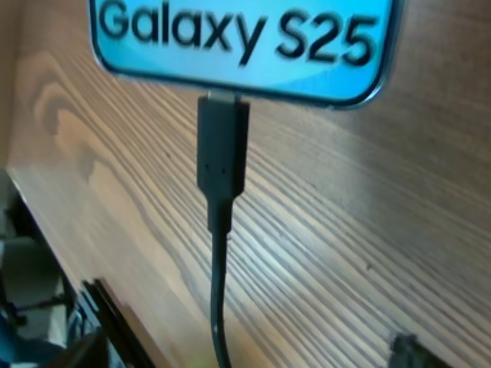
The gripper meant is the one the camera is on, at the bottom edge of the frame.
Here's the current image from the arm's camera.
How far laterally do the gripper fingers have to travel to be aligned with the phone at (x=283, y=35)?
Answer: 0.3 inches to the right
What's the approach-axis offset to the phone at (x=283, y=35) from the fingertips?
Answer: around 0.6 inches
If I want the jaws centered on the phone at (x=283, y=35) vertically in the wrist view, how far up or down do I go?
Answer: 2.6 inches up
